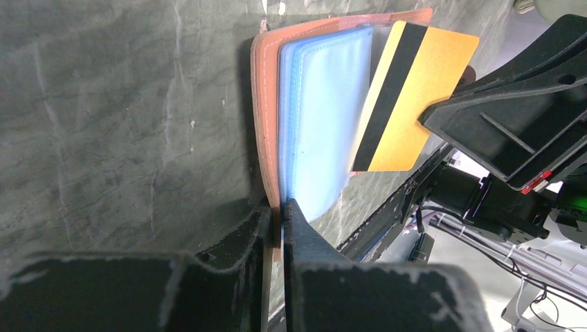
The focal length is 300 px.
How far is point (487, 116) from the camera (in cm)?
17.5
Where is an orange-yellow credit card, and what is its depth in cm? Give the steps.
Location: (426, 55)
Endpoints: (383, 170), (437, 29)
Apparent span = sqrt((437 - 383)**2 + (170 - 29)**2) = 151 px
True span ~ 8.5 cm
Distance = focal length * true span / apparent span = 300 * 8.5 / 151 = 16.9 cm
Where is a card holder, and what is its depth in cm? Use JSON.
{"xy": [324, 61], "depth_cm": 12.5}
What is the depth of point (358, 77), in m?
0.150
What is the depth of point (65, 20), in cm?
6.3
